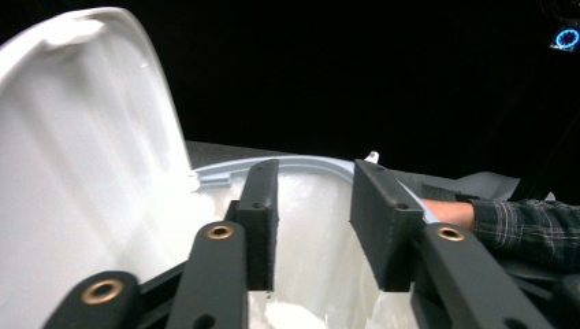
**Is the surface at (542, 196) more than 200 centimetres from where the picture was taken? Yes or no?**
No

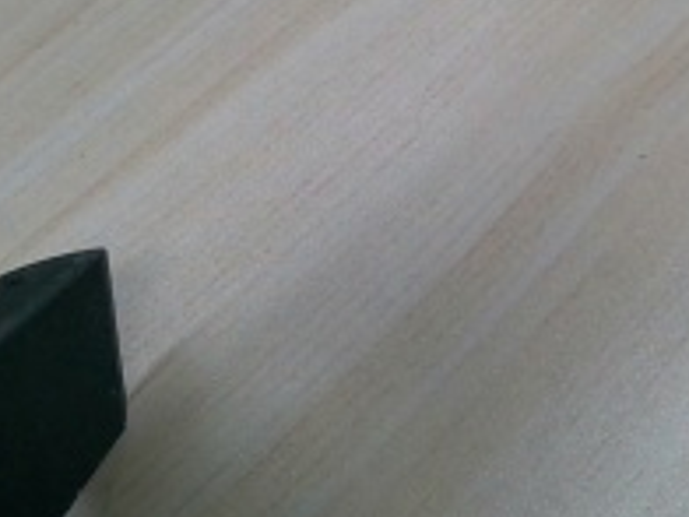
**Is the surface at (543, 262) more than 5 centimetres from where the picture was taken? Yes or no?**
Yes

